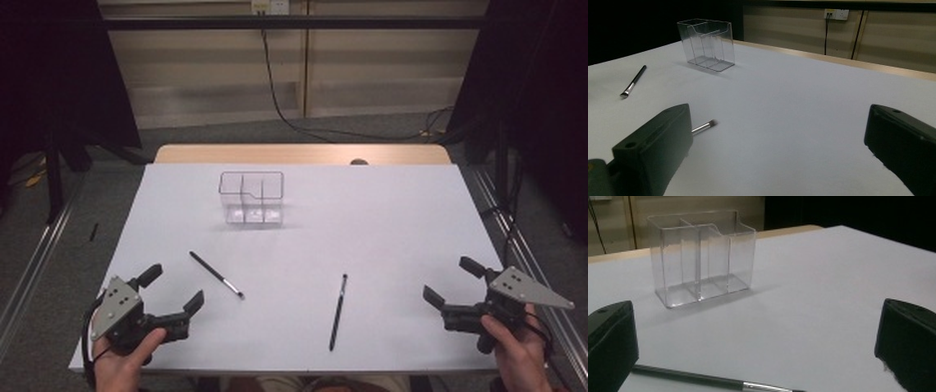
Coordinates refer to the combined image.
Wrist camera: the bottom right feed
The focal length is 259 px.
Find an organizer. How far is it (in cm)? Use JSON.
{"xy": [702, 257], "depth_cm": 30.7}
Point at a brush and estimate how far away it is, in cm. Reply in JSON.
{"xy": [719, 380], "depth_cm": 22.4}
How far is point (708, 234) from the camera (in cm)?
29.9
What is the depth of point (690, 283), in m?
0.316
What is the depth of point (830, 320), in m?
0.318
